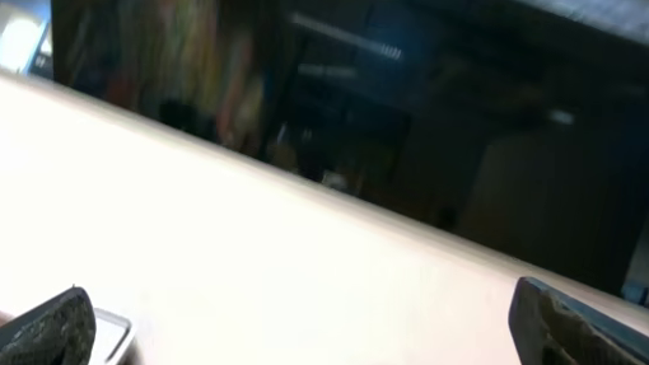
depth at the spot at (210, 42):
69 centimeters
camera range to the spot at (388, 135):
70 centimeters
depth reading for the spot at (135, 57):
68 centimeters
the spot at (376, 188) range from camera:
70 centimeters
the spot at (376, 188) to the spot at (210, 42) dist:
38 centimeters
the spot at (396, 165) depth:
70 centimeters
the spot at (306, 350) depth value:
66 centimeters
